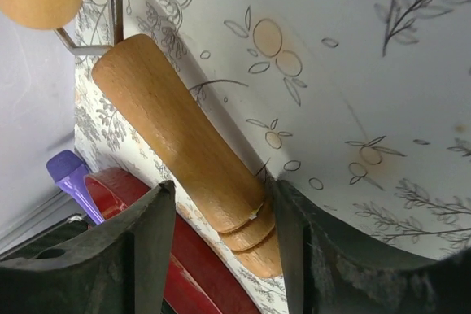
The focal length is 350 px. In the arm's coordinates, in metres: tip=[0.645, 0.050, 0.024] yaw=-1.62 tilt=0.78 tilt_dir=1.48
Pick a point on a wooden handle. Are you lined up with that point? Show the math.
Wooden handle: pixel (137, 80)
Where the gripper would land if it went straight down: (224, 184)
Error right in the image: about -0.034 m
Error up in the image: about 0.043 m
Image right, in the arm's axes = (cos(yaw), sin(yaw)) = (cos(-1.62), sin(-1.62)) = (-0.049, -0.999)
Image up, in the arm's axes = (-sin(yaw), cos(yaw)) = (0.999, -0.049)
Move = error right * image right + error up * image up = -0.034 * (-0.049, -0.999) + 0.043 * (0.999, -0.049) = (0.045, 0.032) m
New position = tip + move = (0.645, 0.050) + (0.045, 0.032) = (0.690, 0.082) m
Length of the move = sqrt(0.045^2 + 0.032^2) = 0.055 m
Lined up (within 0.02 m)? 0.055 >= 0.02, so no
